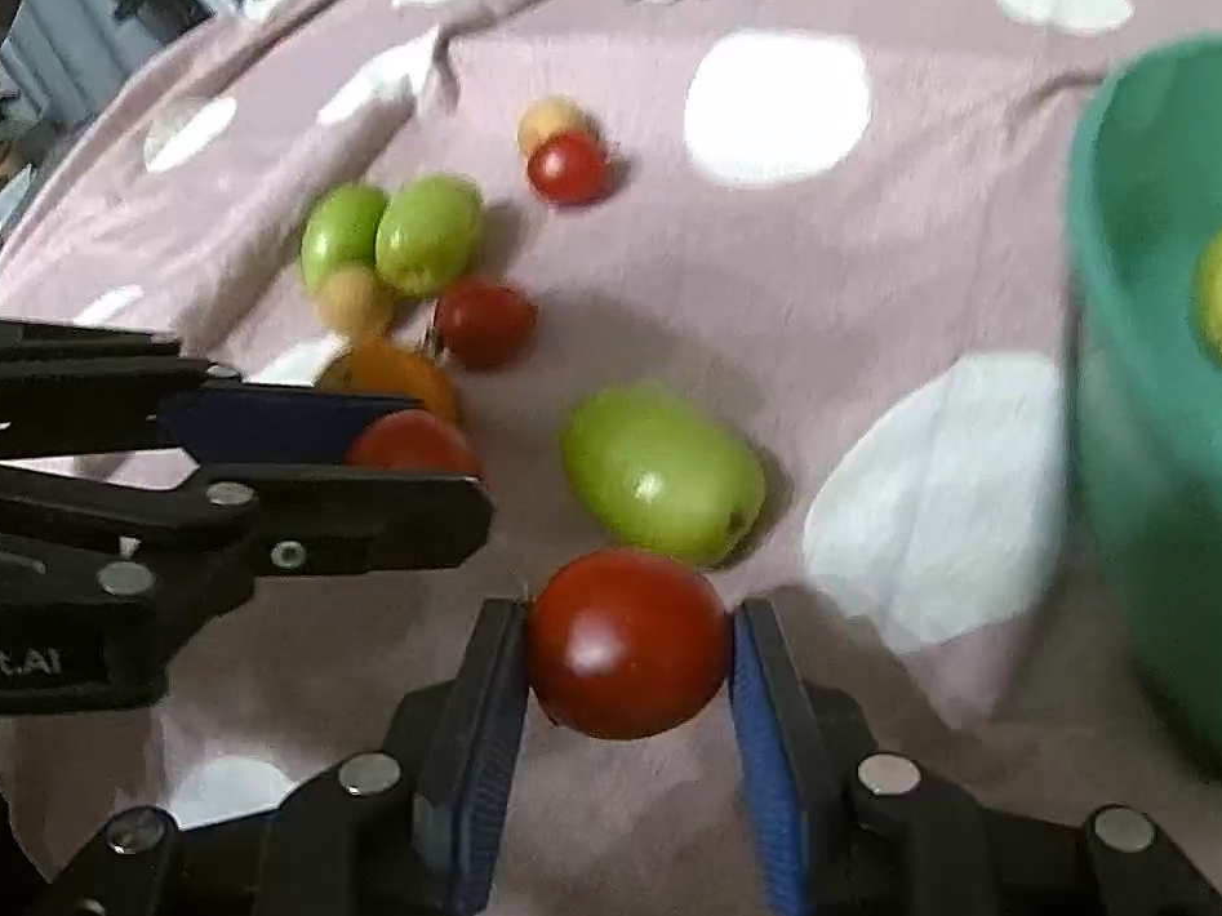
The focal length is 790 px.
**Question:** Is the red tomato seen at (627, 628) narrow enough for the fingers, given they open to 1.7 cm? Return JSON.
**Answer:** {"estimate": false}

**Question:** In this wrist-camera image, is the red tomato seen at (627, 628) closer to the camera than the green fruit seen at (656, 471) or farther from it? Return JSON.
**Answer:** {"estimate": "closer"}

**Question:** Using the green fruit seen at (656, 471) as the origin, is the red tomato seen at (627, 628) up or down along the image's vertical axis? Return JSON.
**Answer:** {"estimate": "down"}

